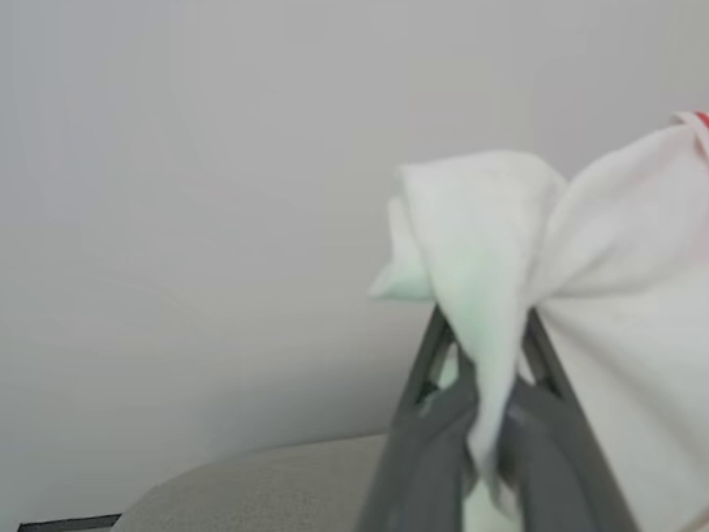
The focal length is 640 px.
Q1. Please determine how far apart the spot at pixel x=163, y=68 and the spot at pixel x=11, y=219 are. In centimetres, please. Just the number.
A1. 18.8

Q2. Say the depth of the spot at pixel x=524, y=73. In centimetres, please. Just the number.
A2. 39.3

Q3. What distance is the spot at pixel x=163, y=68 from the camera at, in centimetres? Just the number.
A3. 43.9

